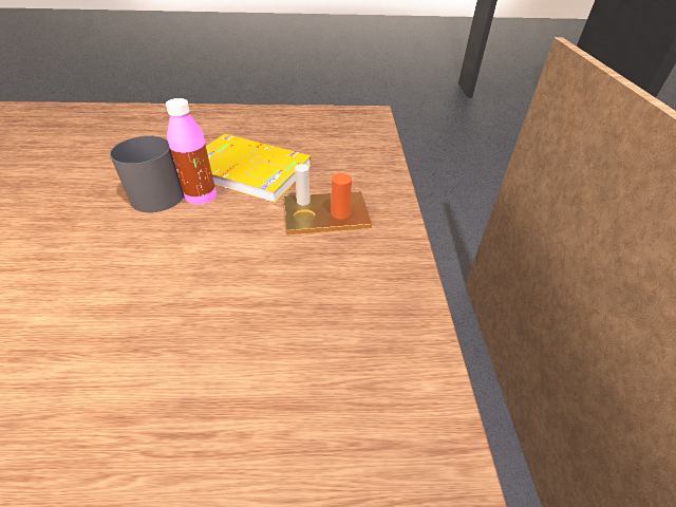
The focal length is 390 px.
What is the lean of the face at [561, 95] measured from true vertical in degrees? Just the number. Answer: 0
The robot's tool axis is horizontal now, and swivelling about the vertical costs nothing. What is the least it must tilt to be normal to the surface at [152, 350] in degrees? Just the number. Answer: 90
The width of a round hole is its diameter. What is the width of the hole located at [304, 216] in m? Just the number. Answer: 0.04
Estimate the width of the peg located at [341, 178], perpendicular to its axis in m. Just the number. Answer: 0.03
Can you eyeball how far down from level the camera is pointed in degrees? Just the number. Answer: 43
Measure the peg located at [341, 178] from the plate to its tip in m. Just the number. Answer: 0.06
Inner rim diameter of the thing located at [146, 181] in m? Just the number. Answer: 0.08
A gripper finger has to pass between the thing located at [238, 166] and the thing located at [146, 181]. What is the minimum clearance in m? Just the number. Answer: 0.03
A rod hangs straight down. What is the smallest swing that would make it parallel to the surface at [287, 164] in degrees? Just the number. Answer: 90
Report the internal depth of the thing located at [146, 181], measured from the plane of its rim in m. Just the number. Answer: 0.09
